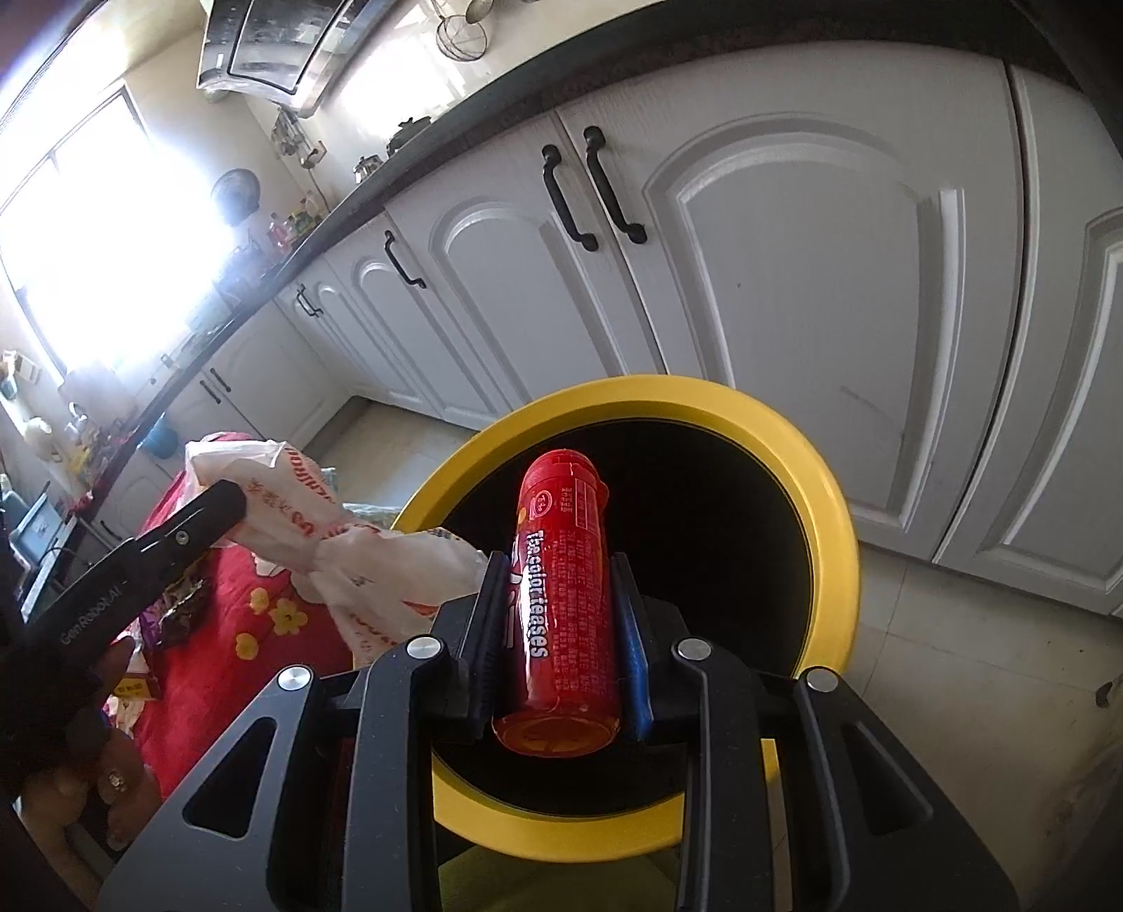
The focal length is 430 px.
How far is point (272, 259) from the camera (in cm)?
160.6
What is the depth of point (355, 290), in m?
0.874
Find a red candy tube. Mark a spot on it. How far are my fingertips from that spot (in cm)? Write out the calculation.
Where the fingertips would meet: at (562, 579), depth: about 12.9 cm
Red candy tube: at (563, 698), depth: about 7.6 cm
Ahead = object depth - fingertip depth = 7.6 - 12.9 = -5.3 cm
Right of the fingertips: about 0.0 cm
Down from the fingertips: about 1.1 cm
Straight-line distance = sqrt(ahead^2 + right^2 + down^2) = sqrt((-5.3)^2 + 0.0^2 + 1.1^2) = 5.4 cm
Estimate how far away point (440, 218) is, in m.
0.522
